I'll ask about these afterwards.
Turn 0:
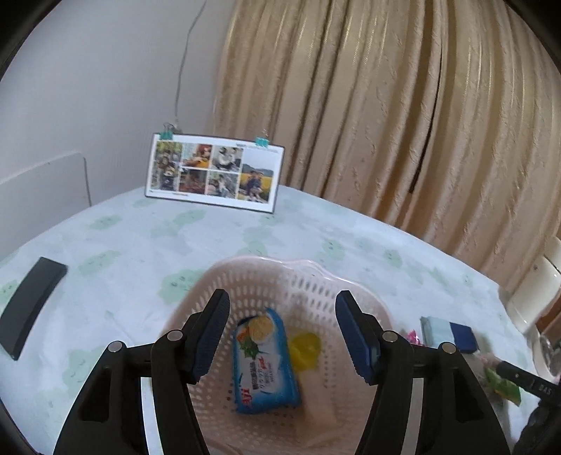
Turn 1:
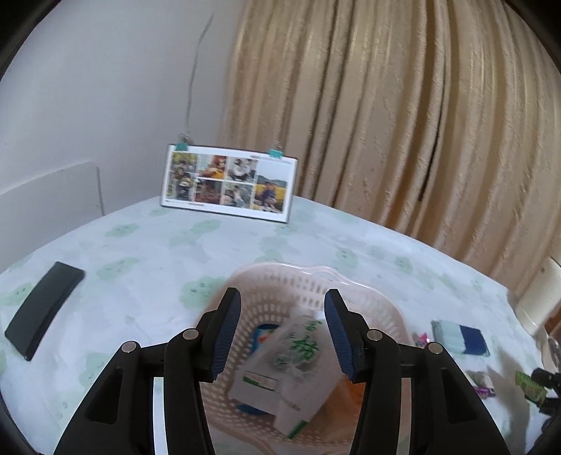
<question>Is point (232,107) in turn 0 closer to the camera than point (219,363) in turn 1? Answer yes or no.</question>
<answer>No</answer>
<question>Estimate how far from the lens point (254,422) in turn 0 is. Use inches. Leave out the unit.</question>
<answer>5.0</answer>
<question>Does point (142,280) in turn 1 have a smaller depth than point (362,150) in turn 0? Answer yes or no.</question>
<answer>Yes</answer>
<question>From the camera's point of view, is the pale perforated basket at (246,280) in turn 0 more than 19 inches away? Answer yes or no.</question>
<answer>No</answer>
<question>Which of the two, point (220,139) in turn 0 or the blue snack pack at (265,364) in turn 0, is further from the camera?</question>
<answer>point (220,139) in turn 0</answer>
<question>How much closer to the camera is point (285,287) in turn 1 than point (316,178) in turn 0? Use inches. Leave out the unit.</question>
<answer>26.7</answer>
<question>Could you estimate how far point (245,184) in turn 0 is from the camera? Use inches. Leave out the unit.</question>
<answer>17.1</answer>
